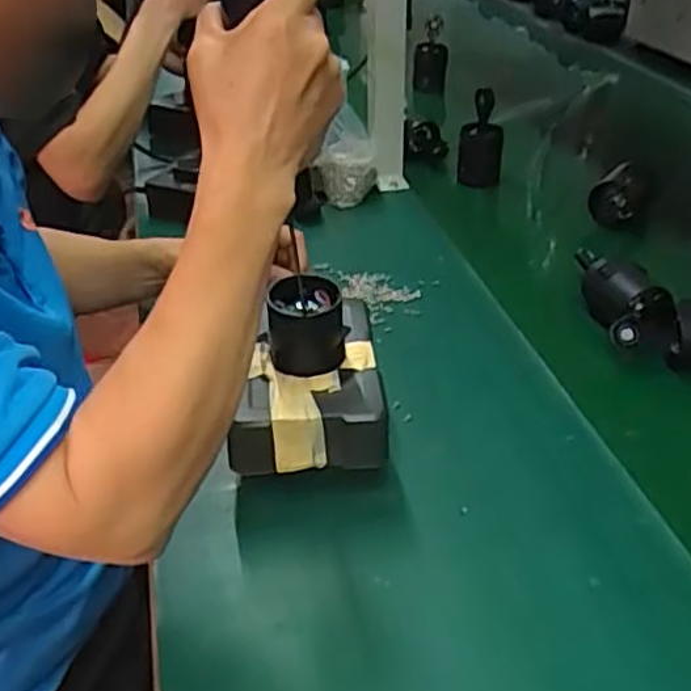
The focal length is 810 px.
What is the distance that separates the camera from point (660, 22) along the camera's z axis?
64.47 inches

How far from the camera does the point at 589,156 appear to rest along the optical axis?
7.152 feet

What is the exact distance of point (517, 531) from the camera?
56.6 cm

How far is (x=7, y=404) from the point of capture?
42.7 cm

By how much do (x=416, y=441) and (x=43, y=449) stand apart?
0.310 meters

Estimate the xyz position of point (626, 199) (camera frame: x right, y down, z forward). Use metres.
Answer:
(0.326, -0.170, 0.962)

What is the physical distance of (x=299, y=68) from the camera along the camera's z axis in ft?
1.383

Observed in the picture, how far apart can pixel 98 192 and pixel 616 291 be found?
0.678 meters

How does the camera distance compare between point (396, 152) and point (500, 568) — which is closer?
point (500, 568)

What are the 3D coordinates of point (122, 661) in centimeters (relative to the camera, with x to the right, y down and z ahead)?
(-18.3, 25.9, 66.5)

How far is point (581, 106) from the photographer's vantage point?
198.0 centimetres

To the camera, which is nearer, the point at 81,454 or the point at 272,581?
the point at 81,454

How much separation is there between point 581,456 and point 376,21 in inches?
25.66

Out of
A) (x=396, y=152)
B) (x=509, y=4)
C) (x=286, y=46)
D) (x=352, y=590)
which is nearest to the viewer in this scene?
(x=286, y=46)

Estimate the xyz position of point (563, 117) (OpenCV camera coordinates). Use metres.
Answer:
(0.535, -0.563, 2.023)

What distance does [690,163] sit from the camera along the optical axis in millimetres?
1390

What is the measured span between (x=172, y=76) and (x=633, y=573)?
99.8 centimetres

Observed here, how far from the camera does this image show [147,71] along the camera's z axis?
3.442 feet

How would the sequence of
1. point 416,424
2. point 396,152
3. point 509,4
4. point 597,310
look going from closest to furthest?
point 416,424
point 597,310
point 396,152
point 509,4

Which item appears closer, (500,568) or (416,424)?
(500,568)

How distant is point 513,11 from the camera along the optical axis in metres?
2.265

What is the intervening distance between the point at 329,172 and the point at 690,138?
0.687m

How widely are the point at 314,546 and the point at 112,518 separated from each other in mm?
170
